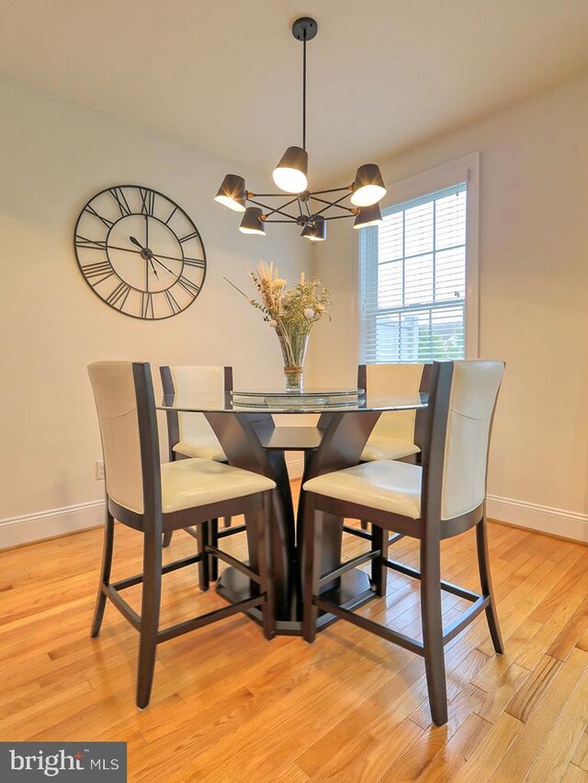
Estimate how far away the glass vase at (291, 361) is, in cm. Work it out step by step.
Endpoints: (295, 335), (289, 391)
Real size ≈ 27.7 cm
Apparent size = sqrt((295 - 289)^2 + (391 - 335)^2) = 56 px
Focal length ≈ 420 px
Depth = focal length * real size / apparent size = 420 * 27.7 / 56 = 207.8 cm
